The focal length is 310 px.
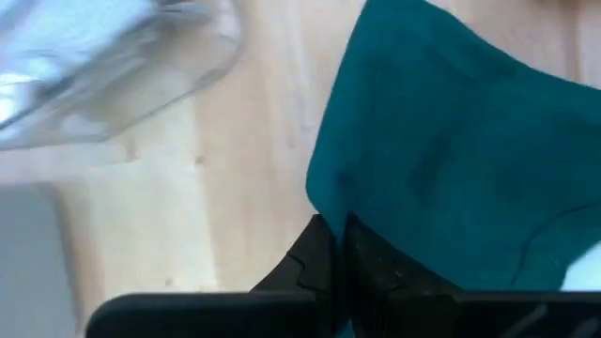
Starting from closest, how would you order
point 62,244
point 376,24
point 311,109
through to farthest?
1. point 376,24
2. point 311,109
3. point 62,244

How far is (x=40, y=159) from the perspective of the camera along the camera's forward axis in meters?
0.218

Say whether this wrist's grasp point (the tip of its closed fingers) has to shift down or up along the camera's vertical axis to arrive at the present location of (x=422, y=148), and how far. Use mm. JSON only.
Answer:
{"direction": "up", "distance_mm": 30}

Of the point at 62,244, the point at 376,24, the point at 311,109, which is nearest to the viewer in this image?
the point at 376,24

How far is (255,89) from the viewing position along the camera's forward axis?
0.170 m

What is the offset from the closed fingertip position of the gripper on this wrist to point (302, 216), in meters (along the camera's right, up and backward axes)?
(-0.010, -0.006, -0.060)

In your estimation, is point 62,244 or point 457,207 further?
point 62,244

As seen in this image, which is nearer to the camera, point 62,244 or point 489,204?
point 489,204

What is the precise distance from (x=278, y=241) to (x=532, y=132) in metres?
0.135

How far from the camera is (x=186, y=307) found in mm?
35

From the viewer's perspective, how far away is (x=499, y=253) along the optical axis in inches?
5.57

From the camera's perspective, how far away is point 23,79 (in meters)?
0.165

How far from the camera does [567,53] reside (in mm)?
130

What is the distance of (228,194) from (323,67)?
9.0 cm

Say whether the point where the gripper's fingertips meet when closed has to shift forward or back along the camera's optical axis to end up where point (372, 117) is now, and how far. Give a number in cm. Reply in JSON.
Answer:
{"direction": "forward", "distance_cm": 3.5}

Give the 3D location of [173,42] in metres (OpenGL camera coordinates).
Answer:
(-0.078, 0.078, -0.181)

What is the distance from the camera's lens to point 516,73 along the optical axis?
0.134m

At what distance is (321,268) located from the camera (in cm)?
6.8

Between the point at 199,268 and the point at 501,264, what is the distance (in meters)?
0.166

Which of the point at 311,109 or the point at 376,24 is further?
the point at 311,109

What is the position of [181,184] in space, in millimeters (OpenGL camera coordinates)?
(-75, -8, -188)

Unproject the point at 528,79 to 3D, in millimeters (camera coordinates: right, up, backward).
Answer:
(99, 41, -132)

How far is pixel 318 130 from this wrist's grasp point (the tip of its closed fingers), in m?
0.060

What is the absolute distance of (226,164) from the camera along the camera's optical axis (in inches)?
7.04

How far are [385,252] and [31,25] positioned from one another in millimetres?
221

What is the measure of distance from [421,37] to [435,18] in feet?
0.034

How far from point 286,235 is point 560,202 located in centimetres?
13.1
